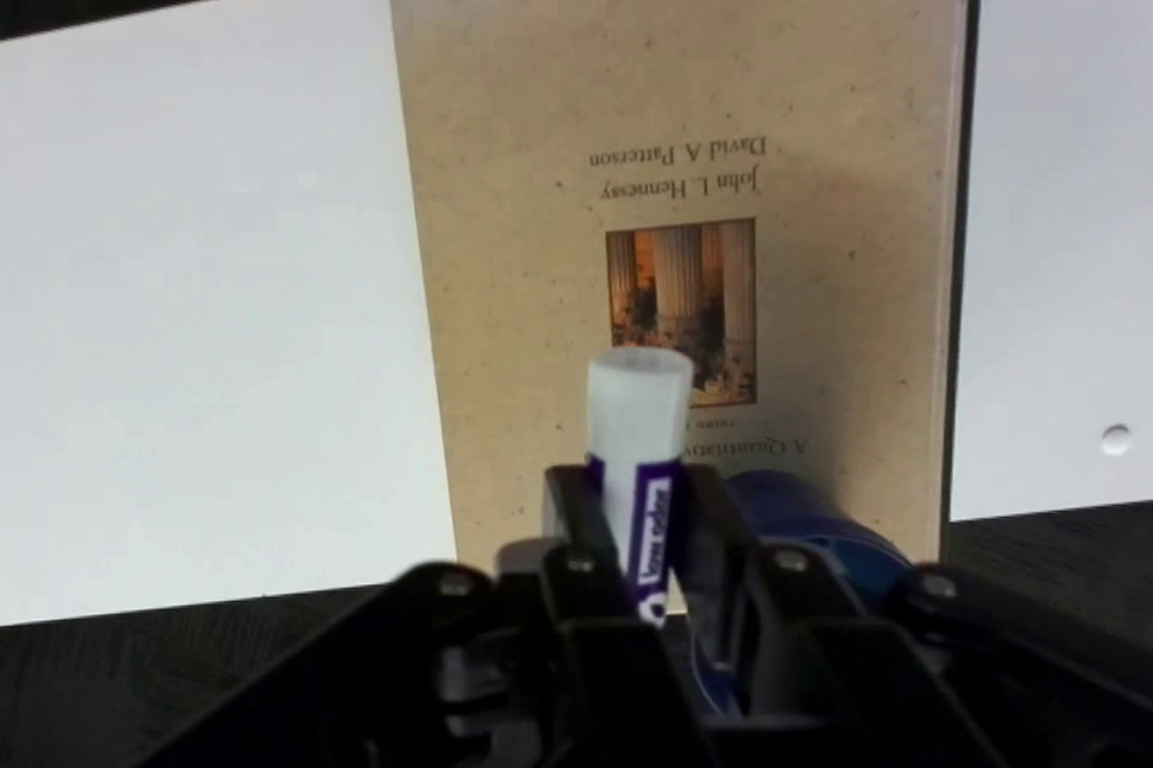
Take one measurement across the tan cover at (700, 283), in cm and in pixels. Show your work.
Real size ≈ 18.7 cm
Opposite edges: (426, 283), (949, 283)
Size in the image = 949 - 426 = 523 px
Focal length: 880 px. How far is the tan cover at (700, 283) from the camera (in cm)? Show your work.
Depth = focal length × real size / size in the image = 880 × 18.7 / 523 = 31.5 cm
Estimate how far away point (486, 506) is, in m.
0.354
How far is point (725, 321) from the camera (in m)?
0.324
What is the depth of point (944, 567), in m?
0.124
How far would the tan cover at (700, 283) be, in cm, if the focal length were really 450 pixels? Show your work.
Depth = focal length × real size / size in the image = 450 × 18.7 / 523 = 16.1 cm
